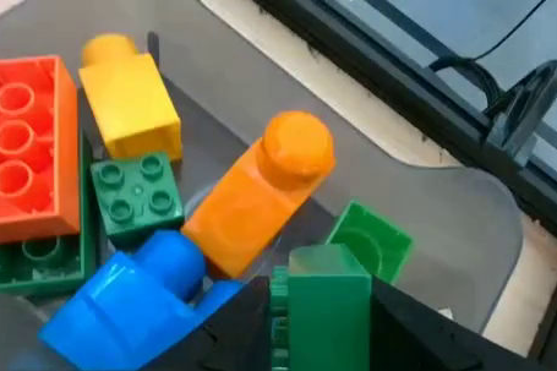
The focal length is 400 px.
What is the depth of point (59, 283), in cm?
14.8
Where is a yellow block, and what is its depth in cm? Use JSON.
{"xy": [129, 99], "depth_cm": 16.1}
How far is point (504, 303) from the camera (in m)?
0.208
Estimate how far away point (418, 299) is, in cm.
19.6
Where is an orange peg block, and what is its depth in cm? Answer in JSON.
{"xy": [261, 195], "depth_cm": 15.6}
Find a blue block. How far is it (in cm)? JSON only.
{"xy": [131, 311], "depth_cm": 13.5}
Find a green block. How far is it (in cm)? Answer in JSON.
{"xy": [323, 321], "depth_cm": 9.1}
